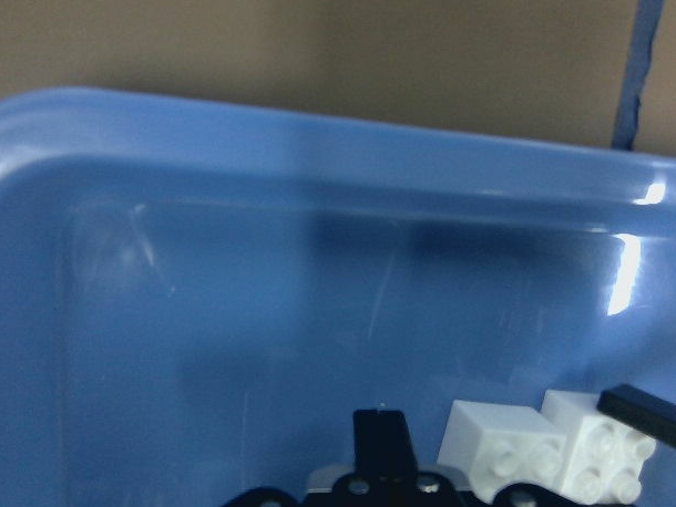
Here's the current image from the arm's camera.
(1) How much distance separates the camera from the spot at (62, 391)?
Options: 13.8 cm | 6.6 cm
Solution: 13.8 cm
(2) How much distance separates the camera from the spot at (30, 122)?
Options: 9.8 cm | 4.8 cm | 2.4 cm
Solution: 9.8 cm
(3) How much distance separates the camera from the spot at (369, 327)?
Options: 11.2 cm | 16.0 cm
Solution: 16.0 cm
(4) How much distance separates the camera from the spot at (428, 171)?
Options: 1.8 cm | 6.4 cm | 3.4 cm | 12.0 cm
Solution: 12.0 cm
